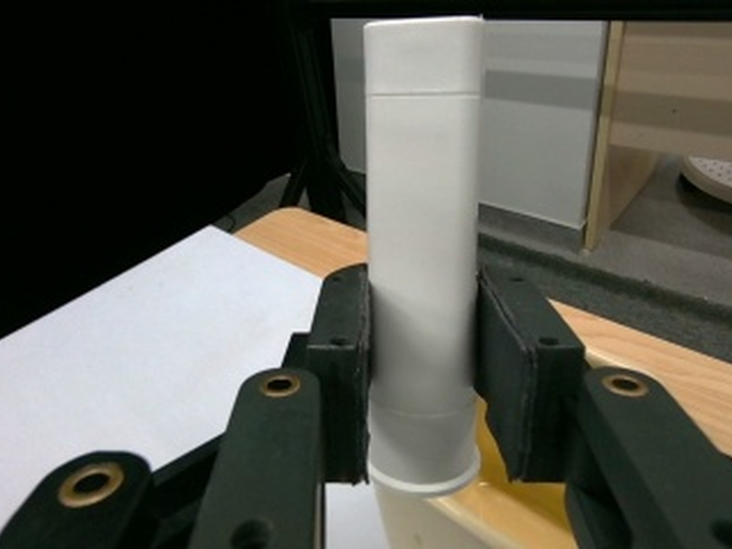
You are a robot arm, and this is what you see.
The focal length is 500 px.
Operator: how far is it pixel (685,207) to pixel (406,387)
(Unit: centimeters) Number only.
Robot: 173
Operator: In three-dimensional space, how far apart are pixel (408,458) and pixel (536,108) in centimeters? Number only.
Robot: 132
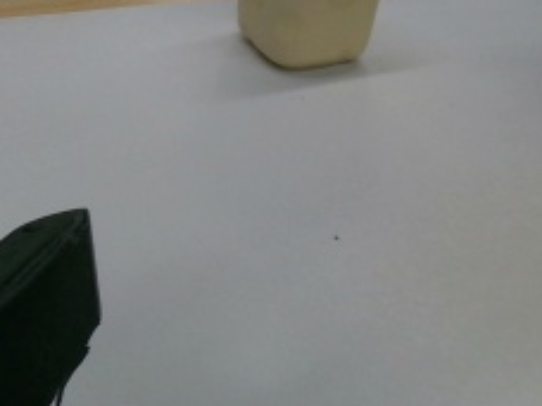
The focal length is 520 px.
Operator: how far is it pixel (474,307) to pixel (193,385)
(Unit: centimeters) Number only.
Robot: 12
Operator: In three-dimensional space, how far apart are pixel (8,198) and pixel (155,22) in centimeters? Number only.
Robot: 22
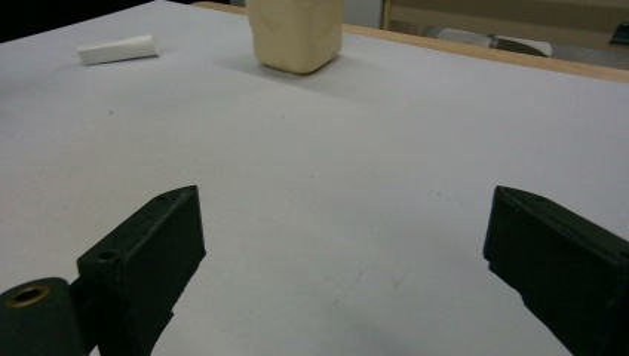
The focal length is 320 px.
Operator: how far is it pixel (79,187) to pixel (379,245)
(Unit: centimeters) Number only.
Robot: 21
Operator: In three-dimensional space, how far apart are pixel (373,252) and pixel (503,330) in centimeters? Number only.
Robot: 7
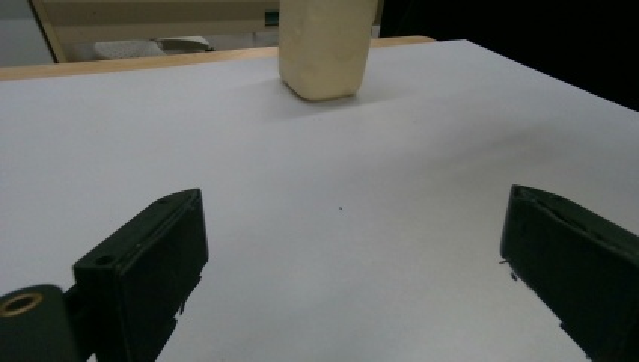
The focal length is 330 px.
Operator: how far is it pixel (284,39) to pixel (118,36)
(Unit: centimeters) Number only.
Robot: 117
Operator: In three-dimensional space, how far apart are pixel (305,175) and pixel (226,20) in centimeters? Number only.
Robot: 134
